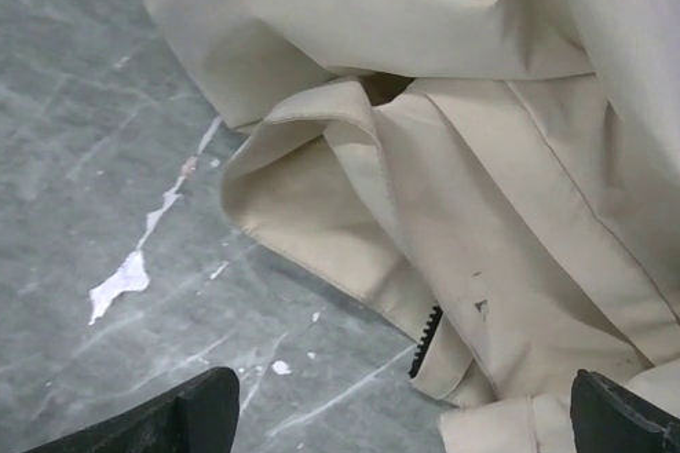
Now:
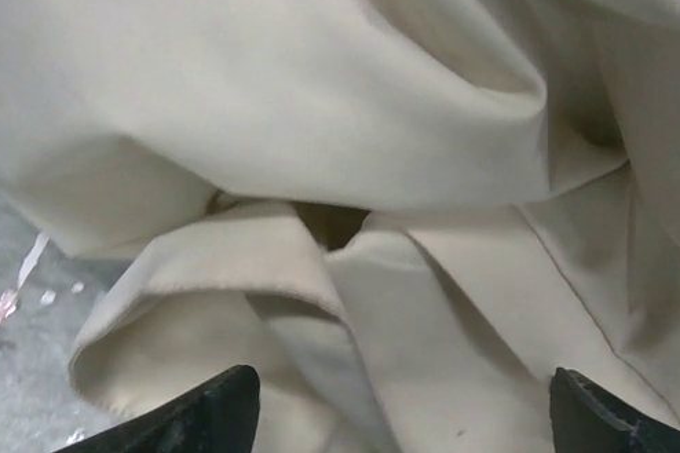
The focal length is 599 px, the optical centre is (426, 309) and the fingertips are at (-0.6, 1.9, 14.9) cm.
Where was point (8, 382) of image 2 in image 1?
[186, 217]
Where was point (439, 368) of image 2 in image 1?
[456, 211]
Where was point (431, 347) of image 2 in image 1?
[448, 190]
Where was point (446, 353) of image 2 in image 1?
[461, 199]
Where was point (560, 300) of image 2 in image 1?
[547, 165]
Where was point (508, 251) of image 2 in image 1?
[501, 117]
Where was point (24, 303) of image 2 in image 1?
[200, 165]
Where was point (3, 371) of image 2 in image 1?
[183, 210]
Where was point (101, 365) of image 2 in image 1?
[240, 196]
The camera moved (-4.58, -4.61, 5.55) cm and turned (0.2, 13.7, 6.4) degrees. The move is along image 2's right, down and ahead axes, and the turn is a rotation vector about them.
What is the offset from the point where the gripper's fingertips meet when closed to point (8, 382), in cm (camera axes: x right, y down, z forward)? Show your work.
Same point in image 1: (186, 217)
Lens distortion: small
Corrected for the turn = (186, 217) rotated by (-0.2, -13.7, -6.4) degrees = (-12, 246)
Parallax in y = 246 − 382 = -136 px
Pixels from centre = 246 − 309 = -63 px
Depth = (focal length × move down − pixels from centre × move ahead) ÷ parallax = (599 × (-4.61) − (-63) × 5.55) ÷ (-136) = (-2761.39 − (-349.65)) ÷ (-136) = -2411.74 ÷ (-136) = 17.7 cm
Right of the camera ≈ -12.5 cm
Down from the camera ≈ 2.2 cm
From the fingertips = (right, down, depth) − fingertips = (-12.5, 2.2, 17.7) − (-0.6, 1.9, 14.9) = (-11.9, 0.3, 2.8) cm
Between the fingers? no
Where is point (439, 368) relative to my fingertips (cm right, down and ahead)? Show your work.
Same point in image 1: (456, 211)
Lens distortion: small
Corrected for the turn = (456, 211) rotated by (-0.2, -13.7, -6.4) degrees = (300, 217)
Parallax in y = 217 − 368 = -151 px
Pixels from centre = 217 − 309 = -92 px
Depth = (focal length × move down − pixels from centre × move ahead) ÷ parallax = (599 × (-4.61) − (-92) × 5.55) ÷ (-151) = (-2761.39 − (-510.6)) ÷ (-151) = -2250.79 ÷ (-151) = 14.9 cm
Right of the camera = (x − centre x) × depth ÷ focal length = (439 − 426) × 14.9 ÷ 599 = 0.3 cm
Down from the camera = (y − centre y) × depth ÷ focal length = (368 − 309) × 14.9 ÷ 599 = 1.5 cm
From the fingertips = (right, down, depth) − fingertips = (0.3, 1.5, 14.9) − (-0.6, 1.9, 14.9) = (0.9, -0.4, 0.0) cm
Between the fingers? yes
